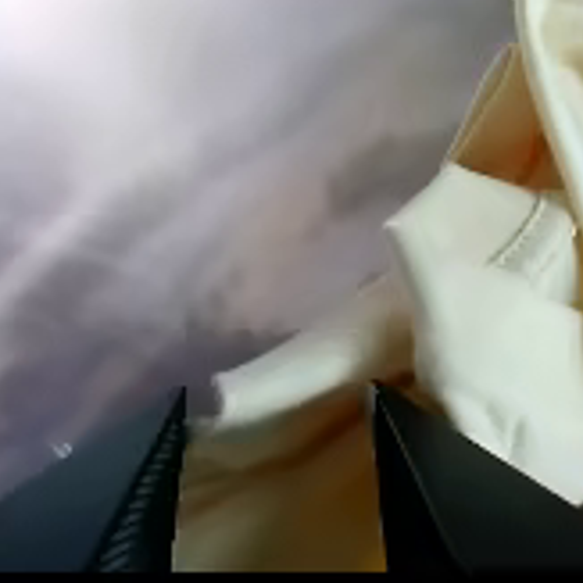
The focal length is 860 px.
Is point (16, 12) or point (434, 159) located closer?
point (16, 12)

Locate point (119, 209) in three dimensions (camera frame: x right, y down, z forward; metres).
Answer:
(-0.041, -0.020, 0.204)

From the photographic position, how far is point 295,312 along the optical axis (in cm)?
24.1

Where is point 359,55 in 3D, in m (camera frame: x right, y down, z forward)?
(0.019, -0.065, 0.235)

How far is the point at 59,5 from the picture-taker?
0.19 m

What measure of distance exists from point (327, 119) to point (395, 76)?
1.04 inches

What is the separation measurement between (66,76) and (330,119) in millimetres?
75

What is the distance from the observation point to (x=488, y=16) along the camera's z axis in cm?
25.6

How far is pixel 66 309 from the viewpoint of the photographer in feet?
0.66

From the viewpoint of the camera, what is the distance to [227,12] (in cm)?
20.9

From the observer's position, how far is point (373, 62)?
239 millimetres

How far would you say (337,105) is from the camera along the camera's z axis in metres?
0.23

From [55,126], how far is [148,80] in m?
0.03

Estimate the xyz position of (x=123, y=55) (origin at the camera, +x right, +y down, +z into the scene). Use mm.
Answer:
(-39, -54, 196)

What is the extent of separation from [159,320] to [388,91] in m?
0.09

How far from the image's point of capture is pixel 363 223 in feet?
0.81

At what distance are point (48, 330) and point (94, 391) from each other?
21 millimetres

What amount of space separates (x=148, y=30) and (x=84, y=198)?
0.137 ft

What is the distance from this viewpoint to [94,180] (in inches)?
7.81
